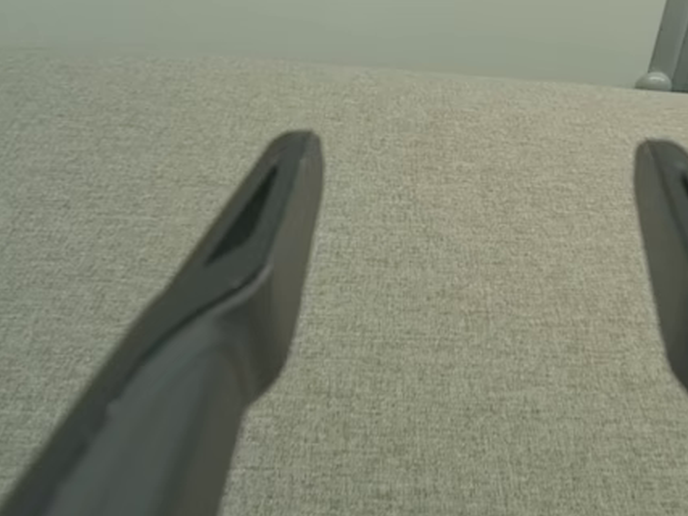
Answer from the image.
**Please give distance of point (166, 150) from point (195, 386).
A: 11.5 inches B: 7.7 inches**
A: 11.5 inches

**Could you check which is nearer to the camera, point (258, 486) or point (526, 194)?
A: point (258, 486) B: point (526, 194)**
A: point (258, 486)

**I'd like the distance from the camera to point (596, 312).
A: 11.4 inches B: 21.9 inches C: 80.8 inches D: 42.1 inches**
A: 11.4 inches

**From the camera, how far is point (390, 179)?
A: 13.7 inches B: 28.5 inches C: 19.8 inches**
A: 13.7 inches

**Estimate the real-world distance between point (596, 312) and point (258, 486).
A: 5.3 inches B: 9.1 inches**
A: 5.3 inches

